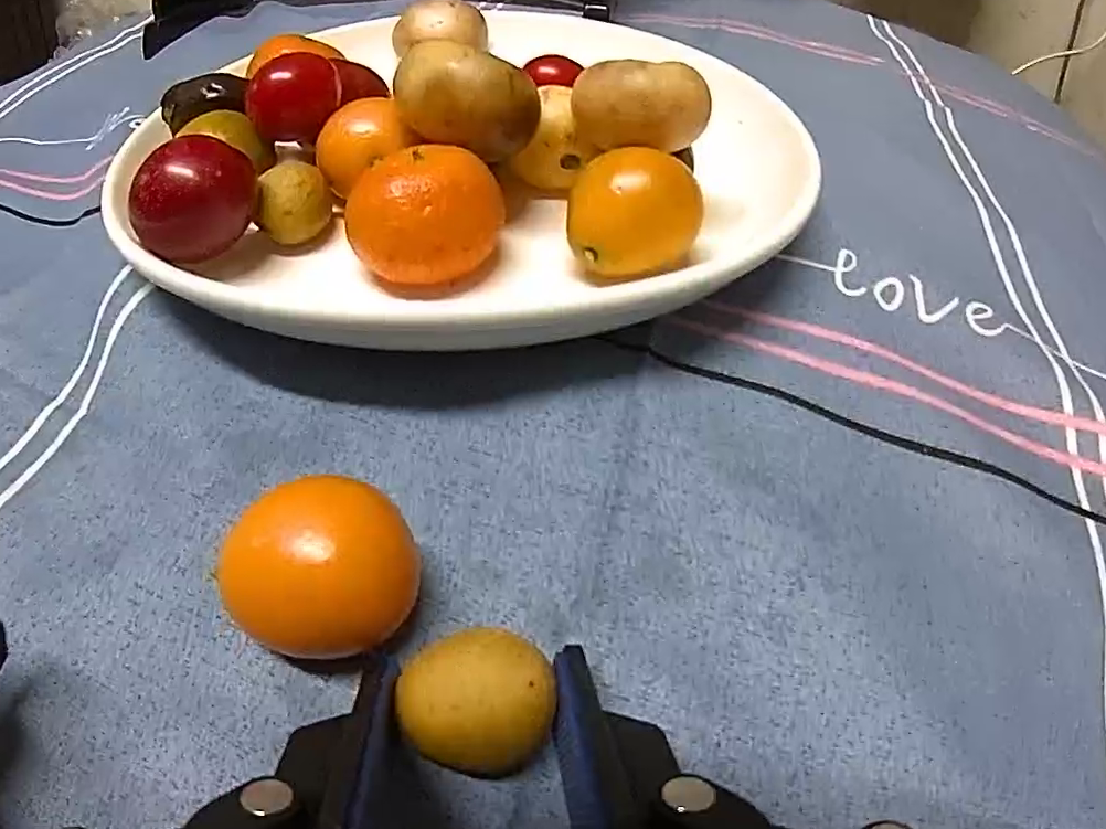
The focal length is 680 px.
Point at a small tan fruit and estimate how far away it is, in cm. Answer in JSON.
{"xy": [476, 701], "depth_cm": 10.6}
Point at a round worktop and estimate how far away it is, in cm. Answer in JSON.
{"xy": [876, 605], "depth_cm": 12.9}
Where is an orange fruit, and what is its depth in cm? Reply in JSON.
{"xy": [319, 566], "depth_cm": 11.1}
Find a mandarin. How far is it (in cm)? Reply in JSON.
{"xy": [424, 213], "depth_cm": 16.5}
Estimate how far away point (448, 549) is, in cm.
14.4
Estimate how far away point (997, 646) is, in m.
0.121
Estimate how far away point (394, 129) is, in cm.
18.7
